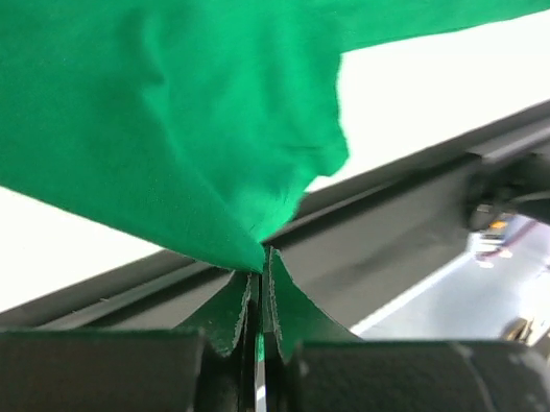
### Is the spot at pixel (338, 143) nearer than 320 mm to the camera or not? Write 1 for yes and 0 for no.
1

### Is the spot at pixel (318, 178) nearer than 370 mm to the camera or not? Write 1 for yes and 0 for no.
1

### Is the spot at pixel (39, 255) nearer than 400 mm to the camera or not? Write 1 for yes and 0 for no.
1

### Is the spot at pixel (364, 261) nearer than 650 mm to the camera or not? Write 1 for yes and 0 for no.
1

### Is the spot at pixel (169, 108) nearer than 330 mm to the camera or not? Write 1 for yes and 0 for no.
1

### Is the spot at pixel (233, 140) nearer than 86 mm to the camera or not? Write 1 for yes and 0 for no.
0

